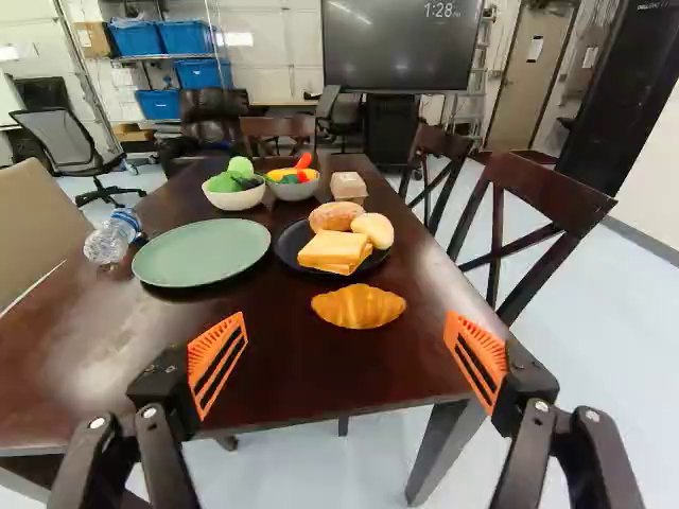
<question>What is the longest measurement of the golden croissant?</question>
<answer>141 mm.</answer>
<question>Need the closer of the golden croissant and the green plate @ (x=206, y=251) to the camera.</question>
<answer>The golden croissant.</answer>
<question>So how far is the pale round roll @ (x=371, y=223) from the green plate @ (x=206, y=251)?</question>
<answer>348 mm.</answer>
<question>Am I right that the golden croissant is wider than 27 mm?</question>
<answer>Yes.</answer>
